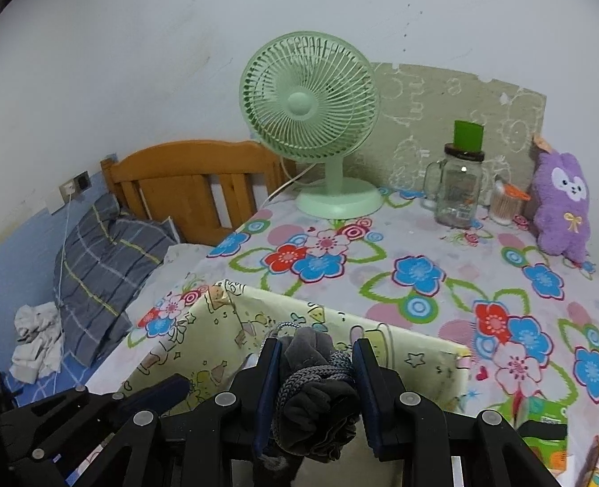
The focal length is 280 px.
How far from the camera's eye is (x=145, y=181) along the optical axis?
3.035 ft

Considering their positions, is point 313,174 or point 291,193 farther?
point 313,174

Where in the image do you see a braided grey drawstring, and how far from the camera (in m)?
[313, 375], 0.091 m

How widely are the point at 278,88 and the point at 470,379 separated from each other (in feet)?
1.406

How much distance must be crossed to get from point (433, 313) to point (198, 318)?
0.250m

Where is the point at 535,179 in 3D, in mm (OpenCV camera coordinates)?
(444, -143, 372)

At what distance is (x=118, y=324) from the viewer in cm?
66.4

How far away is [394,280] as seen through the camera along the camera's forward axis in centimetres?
33.7

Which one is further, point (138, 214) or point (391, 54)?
point (138, 214)

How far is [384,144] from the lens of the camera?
552 mm

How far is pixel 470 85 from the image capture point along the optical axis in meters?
0.396

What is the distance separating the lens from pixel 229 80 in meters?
0.606

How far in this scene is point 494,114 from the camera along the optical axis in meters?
0.400

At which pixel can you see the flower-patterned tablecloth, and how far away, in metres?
[430,257], 0.368 metres

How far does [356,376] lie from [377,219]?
0.410m

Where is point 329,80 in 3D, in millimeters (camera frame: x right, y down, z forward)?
(36, -223, 325)

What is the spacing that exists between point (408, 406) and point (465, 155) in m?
0.419

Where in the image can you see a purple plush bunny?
[564,208]

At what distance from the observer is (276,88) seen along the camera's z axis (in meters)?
0.351

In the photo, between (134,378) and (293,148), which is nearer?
(134,378)
